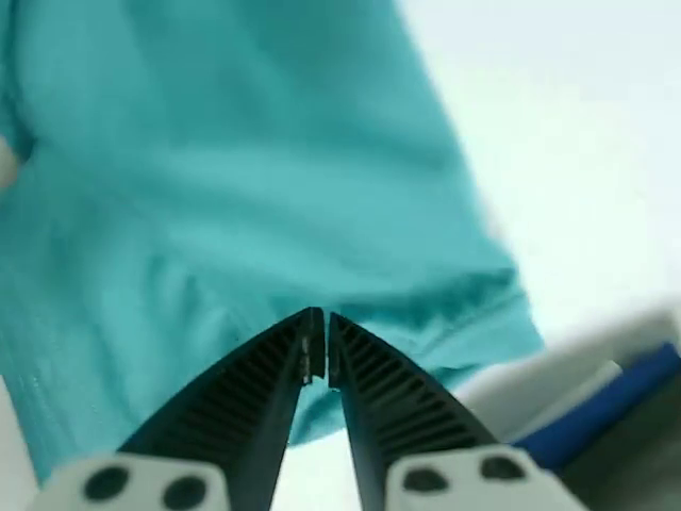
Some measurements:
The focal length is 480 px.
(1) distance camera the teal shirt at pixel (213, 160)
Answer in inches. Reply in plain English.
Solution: The distance from the camera to the teal shirt at pixel (213, 160) is 7.1 inches.
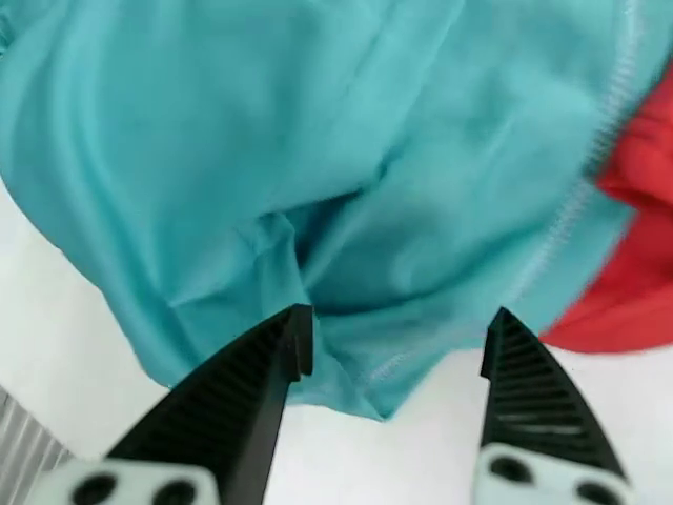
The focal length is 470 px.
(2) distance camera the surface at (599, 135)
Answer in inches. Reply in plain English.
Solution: The distance from the camera to the surface at (599, 135) is 5.4 inches.
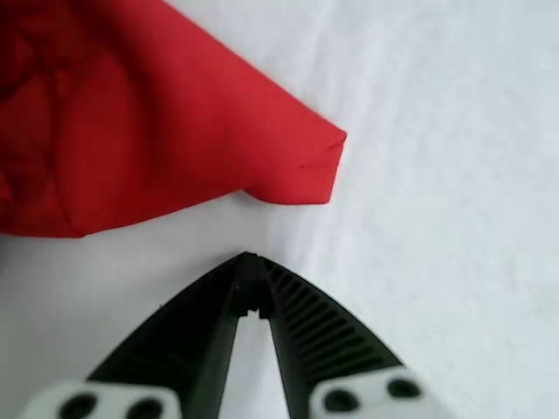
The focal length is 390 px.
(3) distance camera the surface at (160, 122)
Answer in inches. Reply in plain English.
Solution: The distance from the camera to the surface at (160, 122) is 4.5 inches.
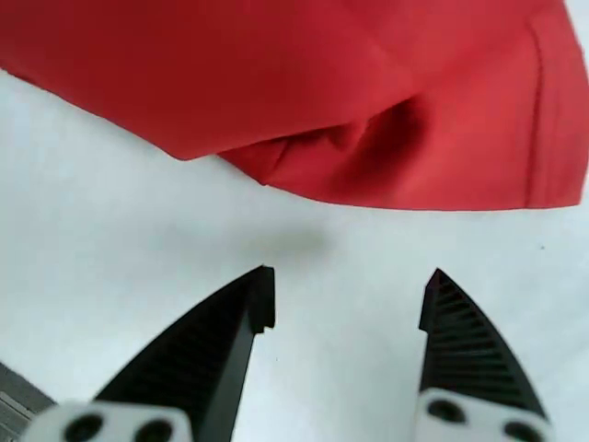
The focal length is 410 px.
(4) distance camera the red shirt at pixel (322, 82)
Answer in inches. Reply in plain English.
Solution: The distance from the camera to the red shirt at pixel (322, 82) is 4.0 inches.
